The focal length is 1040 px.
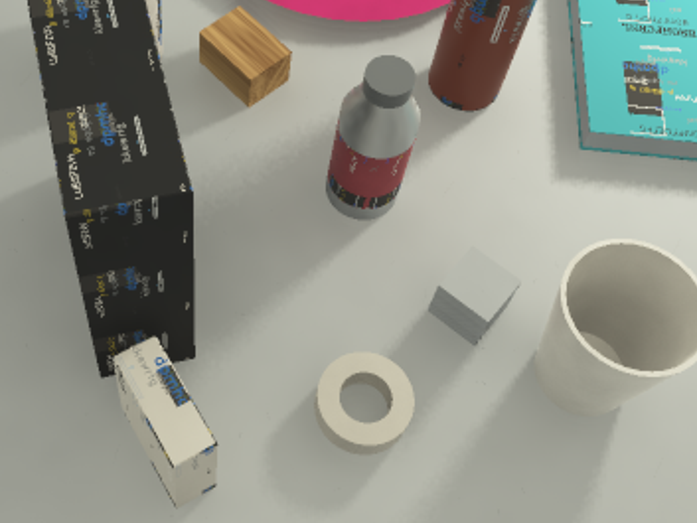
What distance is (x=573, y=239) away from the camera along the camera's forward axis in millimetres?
726

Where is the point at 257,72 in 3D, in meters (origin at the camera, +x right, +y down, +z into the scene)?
(-0.063, -0.132, 0.720)

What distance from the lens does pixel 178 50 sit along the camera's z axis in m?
0.762

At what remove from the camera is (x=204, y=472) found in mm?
577

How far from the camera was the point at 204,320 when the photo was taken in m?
0.665

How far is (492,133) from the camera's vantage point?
29.93 inches

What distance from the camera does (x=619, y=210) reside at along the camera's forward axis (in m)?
0.742

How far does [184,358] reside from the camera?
0.646m

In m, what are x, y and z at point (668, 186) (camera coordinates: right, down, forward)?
(0.223, -0.053, 0.756)

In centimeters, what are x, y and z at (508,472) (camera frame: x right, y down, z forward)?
(9.4, 12.5, 64.5)

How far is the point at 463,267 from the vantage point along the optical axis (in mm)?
663

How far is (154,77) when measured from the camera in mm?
501

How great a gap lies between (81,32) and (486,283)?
0.295m
